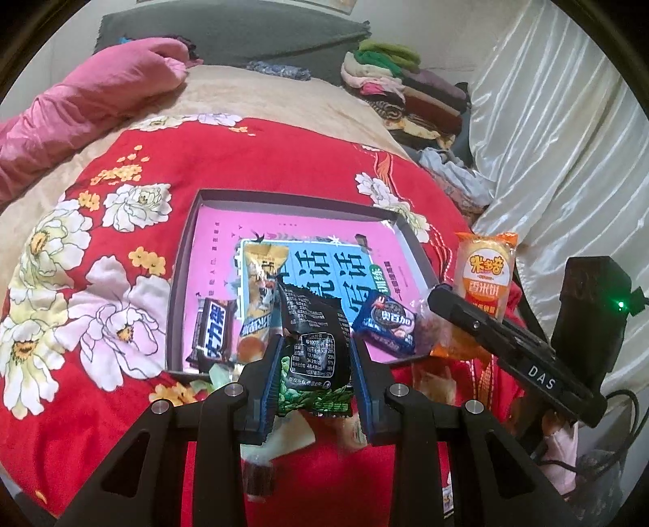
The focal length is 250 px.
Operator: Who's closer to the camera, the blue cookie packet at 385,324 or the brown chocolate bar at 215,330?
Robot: brown chocolate bar
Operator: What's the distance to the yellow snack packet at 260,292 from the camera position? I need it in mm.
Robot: 202
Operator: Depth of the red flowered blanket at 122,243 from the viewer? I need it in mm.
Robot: 203
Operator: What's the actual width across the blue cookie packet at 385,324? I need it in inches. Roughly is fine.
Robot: 2
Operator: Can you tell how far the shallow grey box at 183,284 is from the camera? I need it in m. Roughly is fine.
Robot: 0.22
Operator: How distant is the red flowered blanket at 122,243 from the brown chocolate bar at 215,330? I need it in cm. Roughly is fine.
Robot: 15
